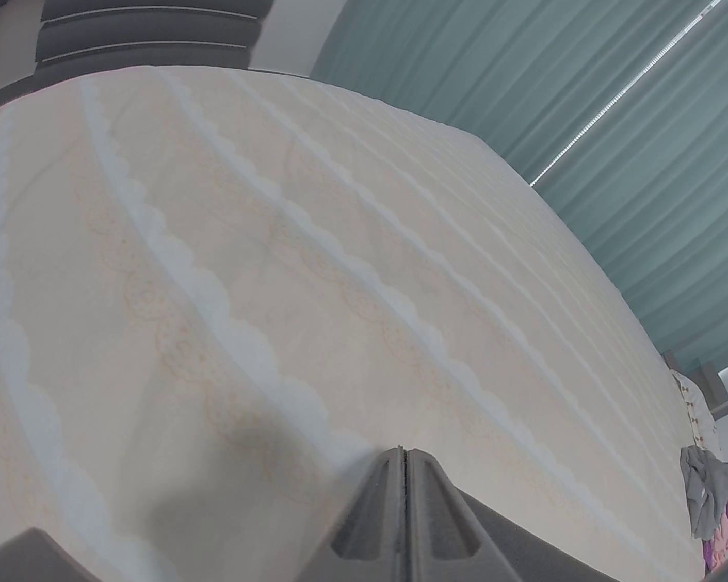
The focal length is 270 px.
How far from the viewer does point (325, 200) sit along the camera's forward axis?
192 millimetres

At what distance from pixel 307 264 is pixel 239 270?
0.04 metres

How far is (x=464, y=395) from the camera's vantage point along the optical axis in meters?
0.14

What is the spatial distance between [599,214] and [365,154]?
1.43 meters

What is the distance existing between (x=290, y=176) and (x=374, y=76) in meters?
1.98

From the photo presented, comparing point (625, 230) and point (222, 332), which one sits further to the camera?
point (625, 230)

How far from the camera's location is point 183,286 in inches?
4.14

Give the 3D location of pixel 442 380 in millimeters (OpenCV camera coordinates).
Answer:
(43, 49, 137)

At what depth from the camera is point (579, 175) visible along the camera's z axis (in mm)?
1035

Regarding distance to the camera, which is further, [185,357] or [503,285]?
[503,285]

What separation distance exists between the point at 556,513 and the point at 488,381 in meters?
0.10

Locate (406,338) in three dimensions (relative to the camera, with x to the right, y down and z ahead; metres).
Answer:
(0.023, 0.026, 0.144)

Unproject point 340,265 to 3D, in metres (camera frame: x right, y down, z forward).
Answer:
(-0.014, -0.015, 0.156)

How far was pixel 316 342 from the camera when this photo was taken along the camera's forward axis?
0.389ft

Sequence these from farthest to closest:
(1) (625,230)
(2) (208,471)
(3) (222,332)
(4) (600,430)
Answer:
(1) (625,230), (4) (600,430), (3) (222,332), (2) (208,471)

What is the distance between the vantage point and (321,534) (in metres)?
0.07

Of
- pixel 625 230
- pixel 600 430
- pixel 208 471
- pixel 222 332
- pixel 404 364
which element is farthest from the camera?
pixel 625 230

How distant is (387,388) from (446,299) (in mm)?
88

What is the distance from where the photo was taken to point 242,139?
0.646 ft

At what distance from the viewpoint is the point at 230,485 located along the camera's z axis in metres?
0.07

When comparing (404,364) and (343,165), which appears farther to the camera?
(343,165)

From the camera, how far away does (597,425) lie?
183 mm

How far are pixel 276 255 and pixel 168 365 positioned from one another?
0.07 meters
